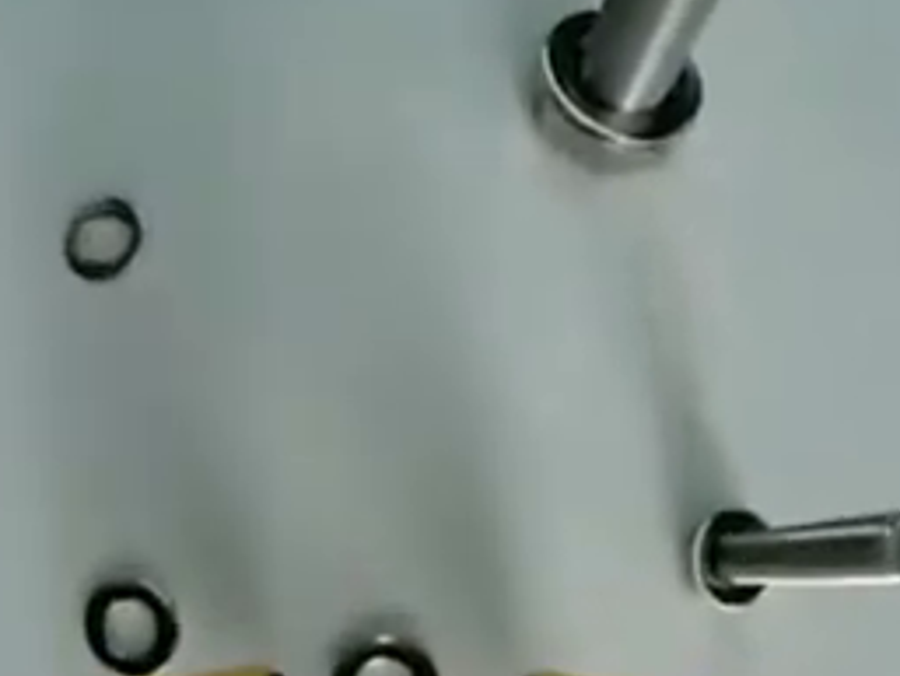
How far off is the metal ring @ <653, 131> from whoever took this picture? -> 13.6 cm
